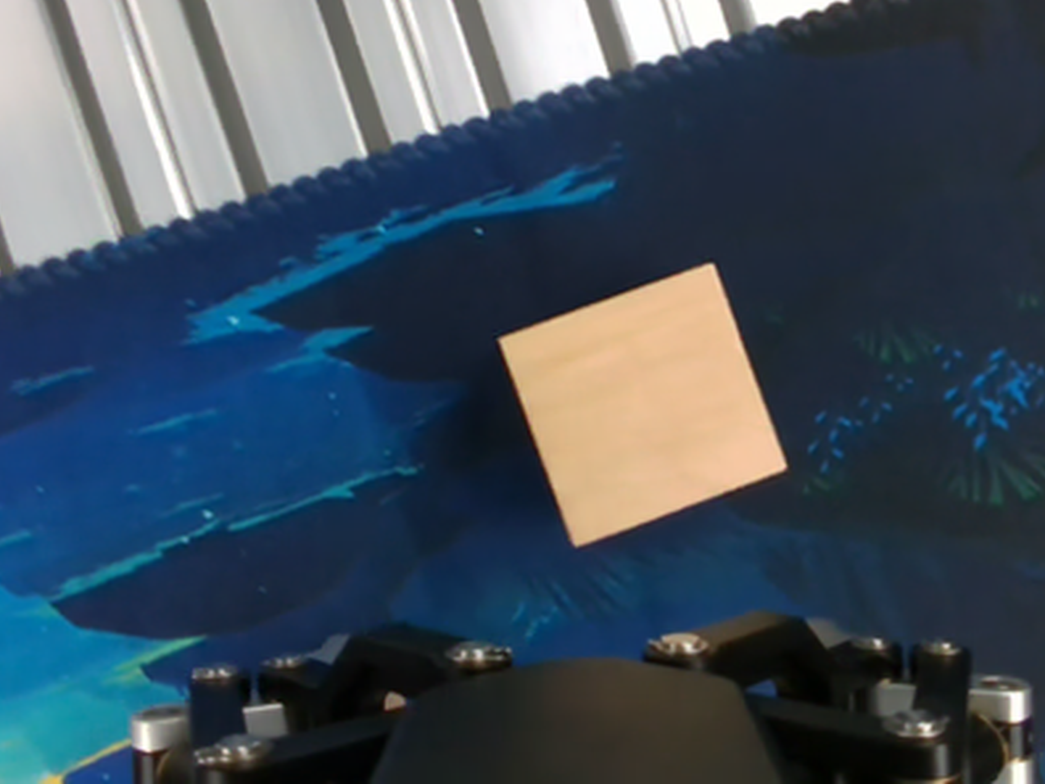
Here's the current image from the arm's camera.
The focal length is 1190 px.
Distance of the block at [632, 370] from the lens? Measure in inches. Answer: 12.4 in
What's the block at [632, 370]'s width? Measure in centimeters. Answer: 6.0 cm
